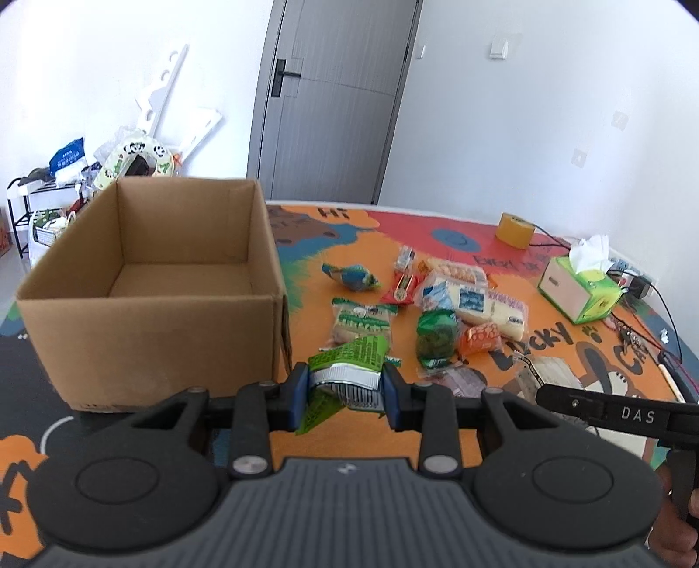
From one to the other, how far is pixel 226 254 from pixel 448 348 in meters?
0.24

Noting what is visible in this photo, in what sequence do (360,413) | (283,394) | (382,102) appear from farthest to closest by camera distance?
(382,102)
(360,413)
(283,394)

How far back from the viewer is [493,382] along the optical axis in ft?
0.87

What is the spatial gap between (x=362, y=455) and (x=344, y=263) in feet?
0.82

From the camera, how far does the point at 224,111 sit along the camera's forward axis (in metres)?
1.50

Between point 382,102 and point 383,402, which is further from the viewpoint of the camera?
point 382,102

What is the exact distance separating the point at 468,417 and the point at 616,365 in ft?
1.30

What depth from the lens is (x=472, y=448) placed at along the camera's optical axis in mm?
202

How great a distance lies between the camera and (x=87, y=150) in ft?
4.27

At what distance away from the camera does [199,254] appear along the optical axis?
0.32 m

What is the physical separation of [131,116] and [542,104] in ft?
6.43

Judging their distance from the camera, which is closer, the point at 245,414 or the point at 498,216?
the point at 245,414

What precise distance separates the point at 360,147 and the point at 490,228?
1.45 metres

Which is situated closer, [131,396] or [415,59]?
[131,396]

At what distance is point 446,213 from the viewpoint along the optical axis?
1.43 m

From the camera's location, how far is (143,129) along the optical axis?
131.4 centimetres

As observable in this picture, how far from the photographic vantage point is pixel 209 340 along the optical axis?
146 millimetres

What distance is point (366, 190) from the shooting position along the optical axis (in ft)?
6.76

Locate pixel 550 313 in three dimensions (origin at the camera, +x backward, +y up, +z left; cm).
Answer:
(-39.4, -3.0, -29.1)

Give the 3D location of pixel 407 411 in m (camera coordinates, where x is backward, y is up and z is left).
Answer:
(-0.097, -0.038, -0.020)

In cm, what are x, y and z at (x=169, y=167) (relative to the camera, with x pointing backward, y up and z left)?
(-131.8, 59.8, 84.4)

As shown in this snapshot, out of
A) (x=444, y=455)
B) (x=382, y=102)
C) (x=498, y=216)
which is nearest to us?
(x=444, y=455)

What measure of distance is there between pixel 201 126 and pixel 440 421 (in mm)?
1805
